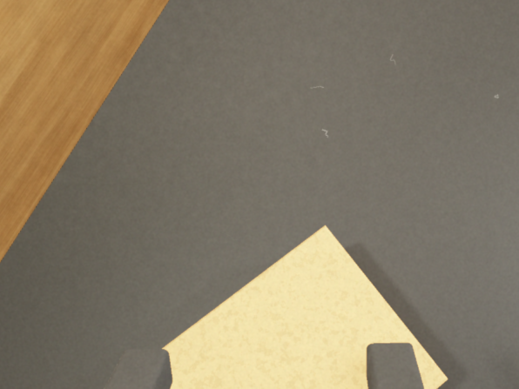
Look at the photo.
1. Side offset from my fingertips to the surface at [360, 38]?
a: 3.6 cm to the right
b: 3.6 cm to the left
a
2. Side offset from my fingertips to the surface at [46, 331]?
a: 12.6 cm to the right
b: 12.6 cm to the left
b
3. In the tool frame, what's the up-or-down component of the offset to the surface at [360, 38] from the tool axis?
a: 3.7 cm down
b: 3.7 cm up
b
